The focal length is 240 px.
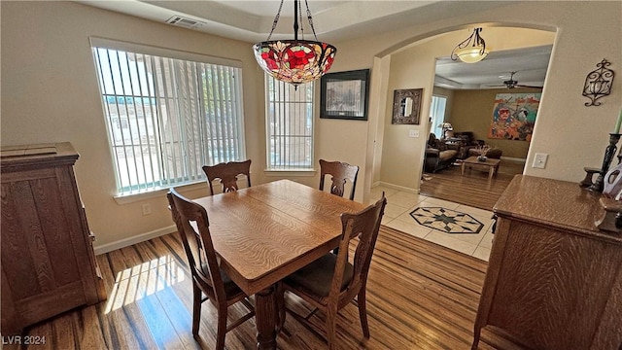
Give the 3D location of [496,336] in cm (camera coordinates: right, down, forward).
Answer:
(127, 111, 167)

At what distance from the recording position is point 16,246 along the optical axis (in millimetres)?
1518

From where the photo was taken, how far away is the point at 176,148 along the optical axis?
2.85 metres

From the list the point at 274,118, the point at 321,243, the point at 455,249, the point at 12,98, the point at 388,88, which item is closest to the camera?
the point at 321,243

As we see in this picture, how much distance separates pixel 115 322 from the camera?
5.57 feet

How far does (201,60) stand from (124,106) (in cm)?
96

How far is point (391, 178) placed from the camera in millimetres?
4977

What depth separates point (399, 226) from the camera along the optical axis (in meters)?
3.24

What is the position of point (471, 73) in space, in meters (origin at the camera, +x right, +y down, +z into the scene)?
(4.03, -2.55, 6.10)

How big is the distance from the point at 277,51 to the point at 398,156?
3955 mm

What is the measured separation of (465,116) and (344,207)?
9.76 m

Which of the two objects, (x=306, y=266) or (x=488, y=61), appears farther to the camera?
(x=488, y=61)

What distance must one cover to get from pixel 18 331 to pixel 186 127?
2.08 metres

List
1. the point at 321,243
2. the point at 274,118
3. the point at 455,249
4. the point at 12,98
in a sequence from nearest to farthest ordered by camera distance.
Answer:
1. the point at 321,243
2. the point at 12,98
3. the point at 455,249
4. the point at 274,118

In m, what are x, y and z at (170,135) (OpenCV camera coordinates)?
(-1.60, -0.45, 2.77)

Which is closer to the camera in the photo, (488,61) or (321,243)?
(321,243)

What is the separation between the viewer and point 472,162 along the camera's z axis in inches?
236

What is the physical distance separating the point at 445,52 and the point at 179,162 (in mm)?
4229

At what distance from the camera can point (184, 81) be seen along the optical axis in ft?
9.02

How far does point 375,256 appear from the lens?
2551mm

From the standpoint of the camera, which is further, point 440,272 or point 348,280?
point 440,272

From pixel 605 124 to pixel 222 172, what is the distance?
2998 millimetres

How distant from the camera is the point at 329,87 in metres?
3.35
